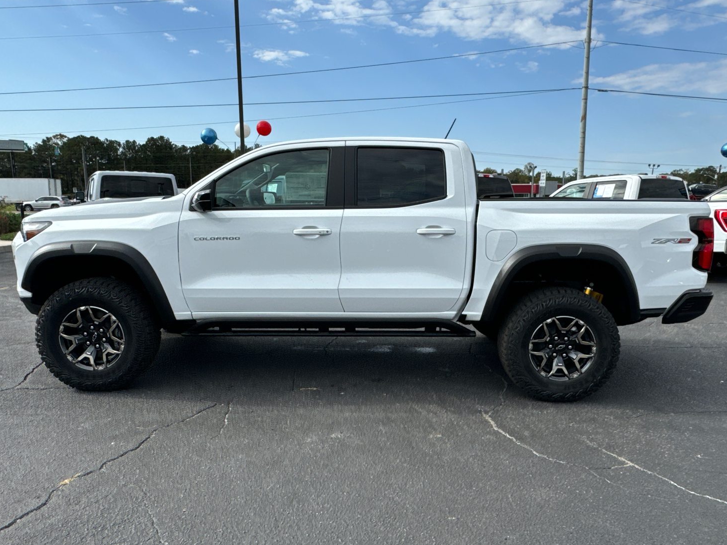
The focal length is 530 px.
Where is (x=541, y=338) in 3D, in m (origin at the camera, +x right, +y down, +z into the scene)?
(1.32, 0.49, 3.92)

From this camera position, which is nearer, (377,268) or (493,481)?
(493,481)

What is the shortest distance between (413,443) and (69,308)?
273 cm

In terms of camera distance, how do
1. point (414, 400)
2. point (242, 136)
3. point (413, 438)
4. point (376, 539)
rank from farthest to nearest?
1. point (242, 136)
2. point (414, 400)
3. point (413, 438)
4. point (376, 539)

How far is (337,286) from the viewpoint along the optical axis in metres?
3.94

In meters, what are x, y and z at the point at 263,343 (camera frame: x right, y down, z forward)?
(-1.04, 0.74, 5.53)

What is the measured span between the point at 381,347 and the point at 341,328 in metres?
1.29

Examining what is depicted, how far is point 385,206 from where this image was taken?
3959mm

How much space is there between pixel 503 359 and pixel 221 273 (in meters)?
2.19

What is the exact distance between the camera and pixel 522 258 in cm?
379

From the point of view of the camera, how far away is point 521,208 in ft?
12.8

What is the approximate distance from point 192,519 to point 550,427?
2291 mm

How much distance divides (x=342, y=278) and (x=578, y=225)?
1.75 meters

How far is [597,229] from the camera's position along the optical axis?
379 cm

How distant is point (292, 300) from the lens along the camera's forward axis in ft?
13.1

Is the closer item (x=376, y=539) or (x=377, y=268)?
(x=376, y=539)

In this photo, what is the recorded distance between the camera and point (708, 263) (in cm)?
385

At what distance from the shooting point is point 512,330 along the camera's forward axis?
3.87 meters

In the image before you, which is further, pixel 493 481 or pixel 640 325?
pixel 640 325

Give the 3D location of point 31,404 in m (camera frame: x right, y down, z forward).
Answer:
(-2.42, 0.96, 3.92)

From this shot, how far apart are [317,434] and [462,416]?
1.03 meters

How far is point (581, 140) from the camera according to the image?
19652 millimetres

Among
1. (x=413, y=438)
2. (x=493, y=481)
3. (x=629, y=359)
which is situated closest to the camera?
(x=493, y=481)
